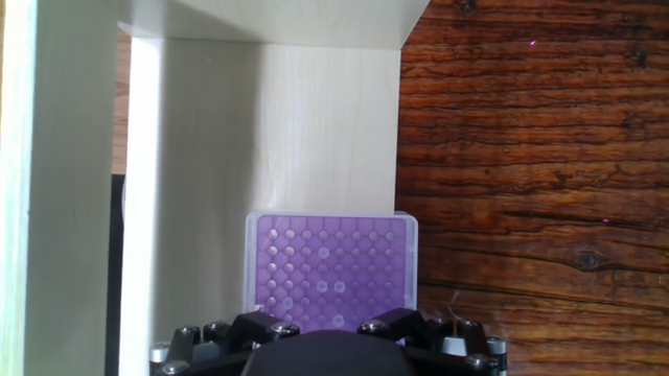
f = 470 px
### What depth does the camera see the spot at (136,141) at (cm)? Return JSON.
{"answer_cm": 29.4}

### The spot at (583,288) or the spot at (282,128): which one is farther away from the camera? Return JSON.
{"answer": "spot at (583,288)"}

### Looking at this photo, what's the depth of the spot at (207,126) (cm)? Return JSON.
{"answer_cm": 29.5}

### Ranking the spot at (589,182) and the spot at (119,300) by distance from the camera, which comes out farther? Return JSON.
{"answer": "spot at (589,182)"}

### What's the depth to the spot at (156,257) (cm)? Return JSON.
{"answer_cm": 29.5}

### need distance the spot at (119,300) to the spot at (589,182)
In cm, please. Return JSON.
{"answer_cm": 52.0}

